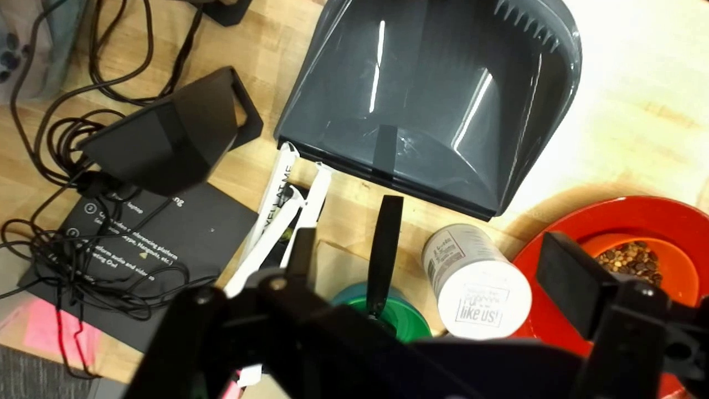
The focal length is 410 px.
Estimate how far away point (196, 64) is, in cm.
37.0
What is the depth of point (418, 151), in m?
0.38
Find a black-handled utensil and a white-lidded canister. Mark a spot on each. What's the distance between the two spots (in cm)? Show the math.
Black-handled utensil: pixel (385, 250), depth ~ 33.4 cm
White-lidded canister: pixel (478, 298), depth ~ 34.1 cm
Gap across the image ~ 8.9 cm
Depth gap = 34.1 - 33.4 = 0.7 cm
Total distance = sqrt(gap across the image**2 + depth gap**2) = sqrt(8.9**2 + 0.7**2) = 8.9 cm
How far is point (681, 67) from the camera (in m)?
0.37
